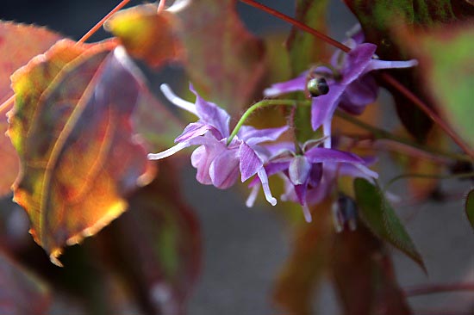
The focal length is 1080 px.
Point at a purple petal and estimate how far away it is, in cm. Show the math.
Position in the image: (332, 156)
Opposite edges: (304, 153), (363, 160)
Apparent size = sqrt((363 - 304)^2 + (160 - 153)^2) = 59 px
Actual size ≈ 1.3 cm
Depth = focal length * actual size / apparent size = 1080 * 1.3 / 59 = 23.8 cm
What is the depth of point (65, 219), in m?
0.24
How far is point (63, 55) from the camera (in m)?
0.25
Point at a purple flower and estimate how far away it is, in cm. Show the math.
Position in the image: (342, 83)
Opposite edges: (266, 95), (413, 59)
Apparent size = sqrt((413 - 266)^2 + (95 - 59)^2) = 151 px
Actual size ≈ 3.4 cm
Depth = focal length * actual size / apparent size = 1080 * 3.4 / 151 = 24.3 cm
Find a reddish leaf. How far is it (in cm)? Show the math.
Position in the image: (76, 140)
Opposite edges: (59, 262), (83, 46)
Apparent size = sqrt((83 - 59)^2 + (262 - 46)^2) = 217 px
Actual size ≈ 5.1 cm
Depth = focal length * actual size / apparent size = 1080 * 5.1 / 217 = 25.4 cm
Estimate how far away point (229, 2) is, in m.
0.28
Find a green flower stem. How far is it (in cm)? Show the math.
Position in the image: (264, 105)
Opposite edges: (227, 138), (309, 101)
Apparent size = sqrt((309 - 227)^2 + (138 - 101)^2) = 90 px
Actual size ≈ 1.9 cm
Depth = focal length * actual size / apparent size = 1080 * 1.9 / 90 = 22.8 cm
